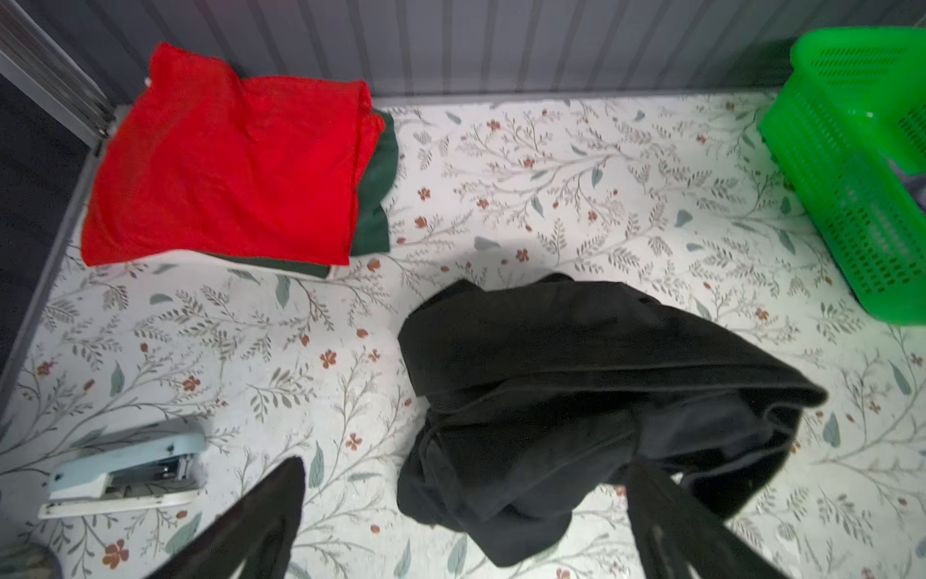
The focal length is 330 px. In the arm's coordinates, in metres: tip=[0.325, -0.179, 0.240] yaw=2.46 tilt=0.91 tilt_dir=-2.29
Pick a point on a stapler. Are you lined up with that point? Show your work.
Stapler: at (126, 466)
Spot straight below the gripper: (448, 463)
Error right in the picture ≈ -0.258 m
Error up in the picture ≈ 0.001 m
Picture right, in the arm's axes = (cos(yaw), sin(yaw)) = (cos(2.46), sin(2.46)) = (-0.777, 0.630)
Picture up, in the arm's axes = (-sin(yaw), cos(yaw)) = (-0.630, -0.777)
Move = error right × picture right + error up × picture up = -0.258 × (-0.777, 0.630) + 0.001 × (-0.630, -0.777) = (0.200, -0.163) m
New position = tip + move = (0.325, -0.179) + (0.200, -0.163) = (0.525, -0.342) m
Distance to move = √(0.200² + (-0.163)²) = 0.258 m
Lined up (within 0.02 m)? 0.258 ≥ 0.02, so no
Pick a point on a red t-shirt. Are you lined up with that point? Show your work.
Red t-shirt: at (225, 165)
Spot straight below the gripper: (448, 463)
Error right in the picture ≈ -0.235 m
Error up in the picture ≈ 0.261 m
Picture right, in the arm's axes = (cos(yaw), sin(yaw)) = (cos(2.46), sin(2.46)) = (-0.777, 0.630)
Picture up, in the arm's axes = (-sin(yaw), cos(yaw)) = (-0.630, -0.777)
Move = error right × picture right + error up × picture up = -0.235 × (-0.777, 0.630) + 0.261 × (-0.630, -0.777) = (0.018, -0.351) m
New position = tip + move = (0.325, -0.179) + (0.018, -0.351) = (0.343, -0.530) m
Distance to move = √(0.018² + (-0.351)²) = 0.351 m
Lined up (within 0.02 m)? 0.351 ≥ 0.02, so no
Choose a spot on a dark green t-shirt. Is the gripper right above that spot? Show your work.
Dark green t-shirt: at (374, 201)
Spot straight below the gripper: (448, 463)
Error right in the picture ≈ -0.087 m
Error up in the picture ≈ 0.252 m
Picture right, in the arm's axes = (cos(yaw), sin(yaw)) = (cos(2.46), sin(2.46)) = (-0.777, 0.630)
Picture up, in the arm's axes = (-sin(yaw), cos(yaw)) = (-0.630, -0.777)
Move = error right × picture right + error up × picture up = -0.087 × (-0.777, 0.630) + 0.252 × (-0.630, -0.777) = (-0.091, -0.251) m
New position = tip + move = (0.325, -0.179) + (-0.091, -0.251) = (0.234, -0.430) m
Distance to move = √((-0.091)² + (-0.251)²) = 0.267 m
Lined up (within 0.02 m)? 0.267 ≥ 0.02, so no
